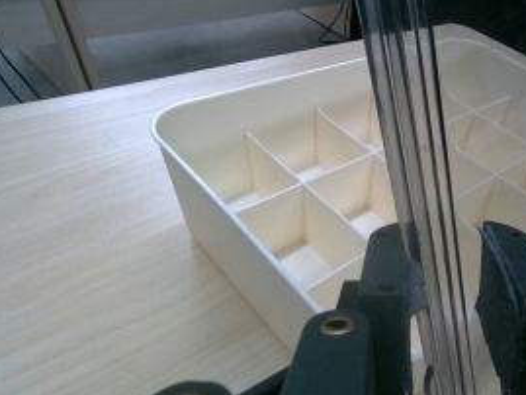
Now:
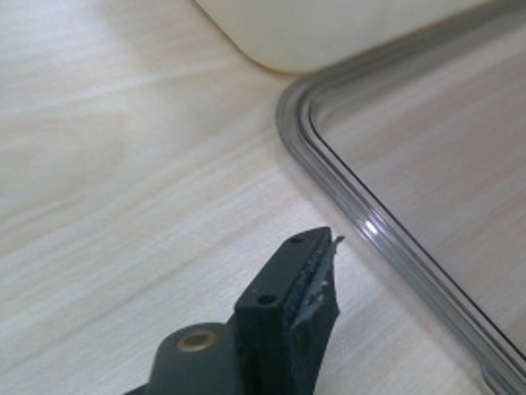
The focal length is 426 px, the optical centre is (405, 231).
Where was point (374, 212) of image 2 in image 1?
out of view
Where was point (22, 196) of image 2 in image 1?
out of view
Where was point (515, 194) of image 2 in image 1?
out of view
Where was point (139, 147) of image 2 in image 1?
out of view
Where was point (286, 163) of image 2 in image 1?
out of view
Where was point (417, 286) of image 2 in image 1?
out of view
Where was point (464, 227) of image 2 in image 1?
out of view
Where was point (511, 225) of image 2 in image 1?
out of view
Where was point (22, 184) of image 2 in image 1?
out of view
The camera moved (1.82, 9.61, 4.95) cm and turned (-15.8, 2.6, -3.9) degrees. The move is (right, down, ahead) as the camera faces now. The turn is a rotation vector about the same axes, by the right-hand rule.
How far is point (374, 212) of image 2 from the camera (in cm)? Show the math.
Match in image 1: out of view, so can't triangulate
Depth by eye ≈ 16.2 cm
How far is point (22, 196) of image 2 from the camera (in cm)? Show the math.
Match in image 1: out of view, so can't triangulate
Depth by eye ≈ 13.1 cm
